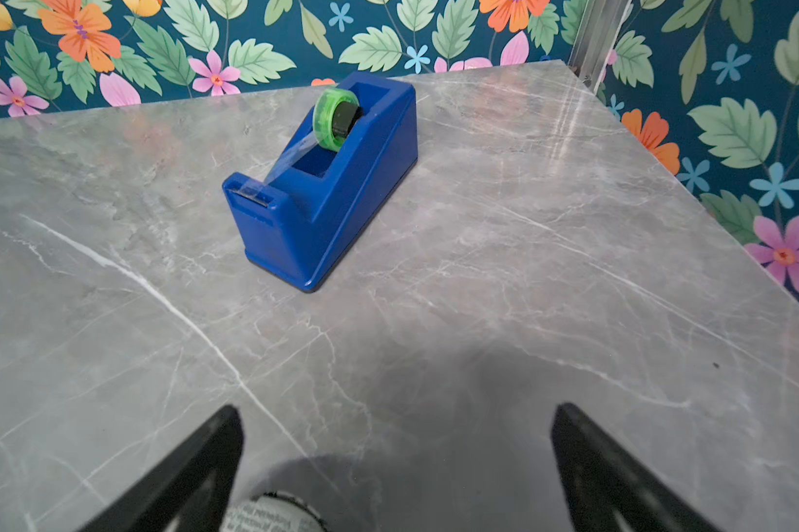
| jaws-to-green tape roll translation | left by 0.036 metres, up by 0.069 metres, forward by 0.170 metres |
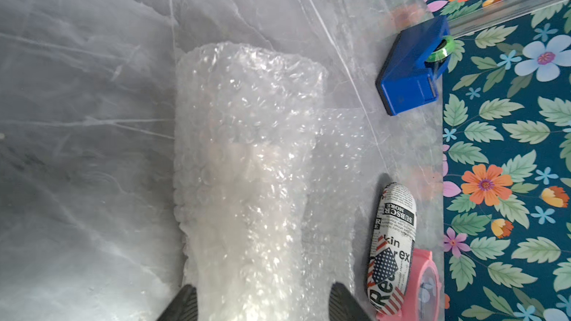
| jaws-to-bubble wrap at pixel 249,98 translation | left by 0.011 metres, up by 0.054 metres, forward by 0.075 metres |
